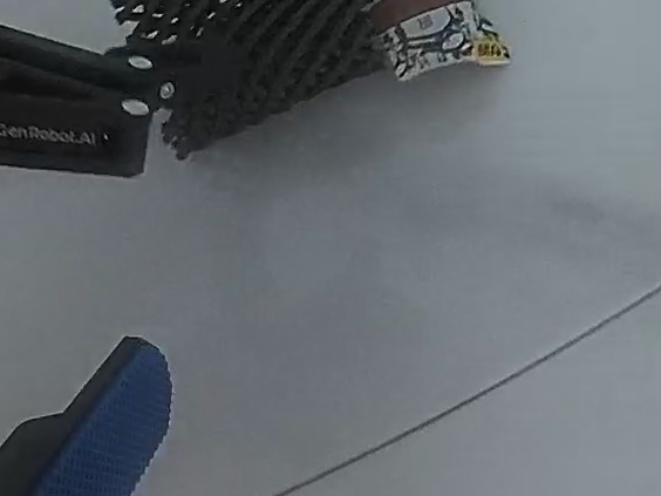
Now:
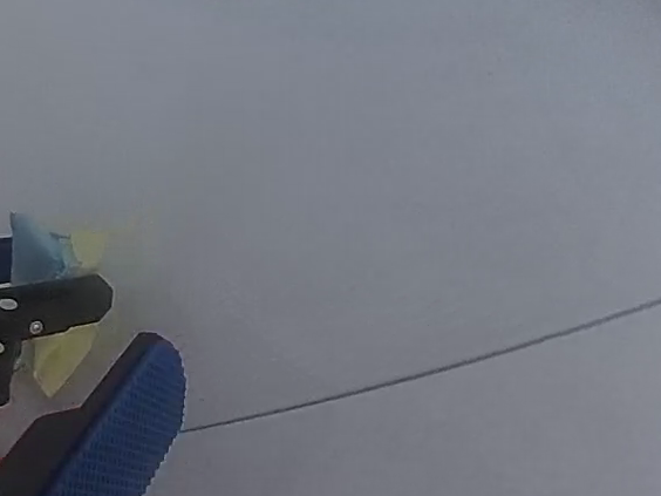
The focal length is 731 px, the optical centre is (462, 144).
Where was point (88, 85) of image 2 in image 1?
out of view
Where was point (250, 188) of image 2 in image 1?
[11, 387]
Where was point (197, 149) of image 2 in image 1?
out of view
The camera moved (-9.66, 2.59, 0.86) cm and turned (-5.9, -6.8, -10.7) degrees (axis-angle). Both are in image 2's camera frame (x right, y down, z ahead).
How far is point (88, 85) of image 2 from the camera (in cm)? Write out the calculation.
In image 1: out of view, so can't triangulate
Estimated depth ≈ 35.6 cm
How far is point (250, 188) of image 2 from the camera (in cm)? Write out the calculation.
In image 1: (11, 387)
Lens distortion: too large to triangulate
Estimated depth ≈ 29.4 cm
